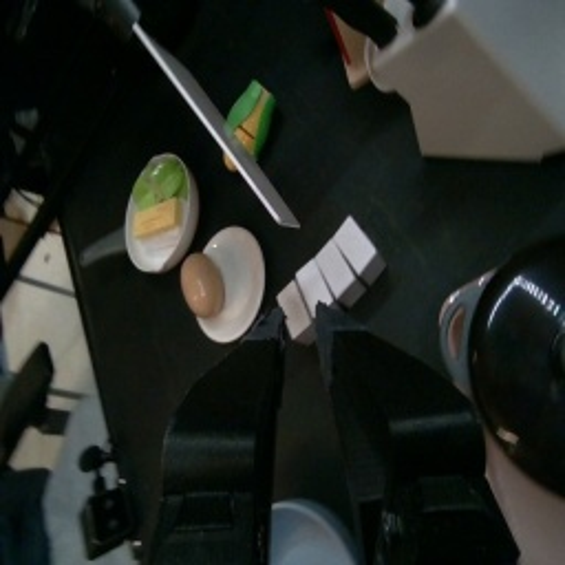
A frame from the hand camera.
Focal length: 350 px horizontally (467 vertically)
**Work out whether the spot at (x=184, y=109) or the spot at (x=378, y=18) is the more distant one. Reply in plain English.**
The spot at (x=184, y=109) lies farther out.

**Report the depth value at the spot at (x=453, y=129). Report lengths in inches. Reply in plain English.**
Somewhere near 10.1 inches.

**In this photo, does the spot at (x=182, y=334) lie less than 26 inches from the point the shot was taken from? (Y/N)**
Y

